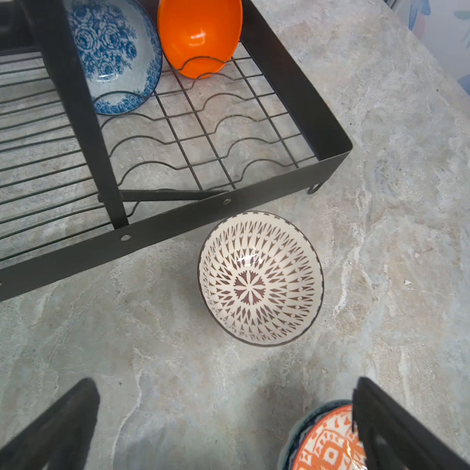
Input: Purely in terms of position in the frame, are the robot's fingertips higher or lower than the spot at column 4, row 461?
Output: higher
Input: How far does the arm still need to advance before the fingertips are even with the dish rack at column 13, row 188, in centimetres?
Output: 21.1
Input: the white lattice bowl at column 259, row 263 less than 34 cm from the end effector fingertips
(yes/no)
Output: yes
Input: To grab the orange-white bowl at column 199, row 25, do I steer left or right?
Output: left
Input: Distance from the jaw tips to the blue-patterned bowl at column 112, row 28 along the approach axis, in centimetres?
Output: 30.2
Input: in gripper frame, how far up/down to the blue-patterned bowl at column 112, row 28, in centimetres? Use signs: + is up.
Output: 15.4
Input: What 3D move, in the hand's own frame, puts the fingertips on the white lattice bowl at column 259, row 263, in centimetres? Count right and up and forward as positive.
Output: 3.8, -5.8, 17.8
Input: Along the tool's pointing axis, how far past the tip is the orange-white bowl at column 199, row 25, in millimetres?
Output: 366
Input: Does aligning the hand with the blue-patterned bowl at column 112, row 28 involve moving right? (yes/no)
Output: no
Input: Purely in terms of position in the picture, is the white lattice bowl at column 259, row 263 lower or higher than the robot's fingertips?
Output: higher
